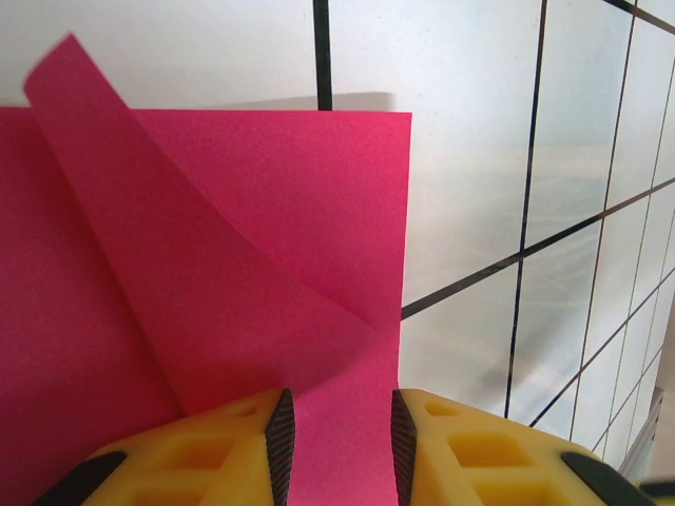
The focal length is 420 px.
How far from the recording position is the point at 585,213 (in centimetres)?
20.9

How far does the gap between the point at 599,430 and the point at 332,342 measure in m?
0.339

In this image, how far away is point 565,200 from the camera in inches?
7.36

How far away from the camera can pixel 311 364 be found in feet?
0.310

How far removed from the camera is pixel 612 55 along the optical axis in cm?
19.1

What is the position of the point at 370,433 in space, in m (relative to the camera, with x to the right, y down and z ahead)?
(0.010, 0.049, 0.113)

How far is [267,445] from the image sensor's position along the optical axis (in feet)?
0.223

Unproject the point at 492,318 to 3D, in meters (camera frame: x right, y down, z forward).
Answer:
(0.060, 0.024, 0.160)

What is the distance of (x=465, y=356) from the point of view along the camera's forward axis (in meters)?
0.151

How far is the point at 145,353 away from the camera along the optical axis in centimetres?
7.1

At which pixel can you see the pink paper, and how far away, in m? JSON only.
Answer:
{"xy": [264, 264], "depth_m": 0.081}

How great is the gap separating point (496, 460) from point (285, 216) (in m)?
0.058

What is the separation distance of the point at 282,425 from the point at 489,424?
3.9 cm

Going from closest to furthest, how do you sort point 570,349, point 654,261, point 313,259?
point 313,259 < point 570,349 < point 654,261

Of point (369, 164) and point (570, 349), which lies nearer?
point (369, 164)

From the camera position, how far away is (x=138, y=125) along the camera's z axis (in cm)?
6.3

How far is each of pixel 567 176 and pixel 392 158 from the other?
4.91 inches

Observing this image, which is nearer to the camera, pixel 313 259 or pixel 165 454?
pixel 165 454
